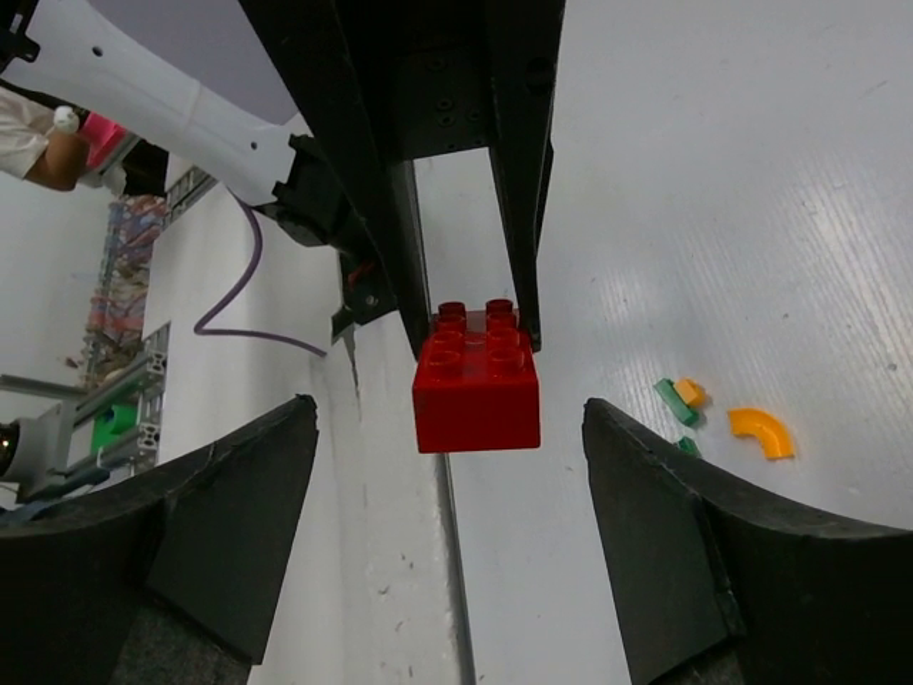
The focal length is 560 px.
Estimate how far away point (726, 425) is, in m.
0.358
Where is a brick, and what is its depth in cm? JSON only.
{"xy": [478, 377], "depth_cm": 14.2}
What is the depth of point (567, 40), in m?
0.541
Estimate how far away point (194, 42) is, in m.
0.664
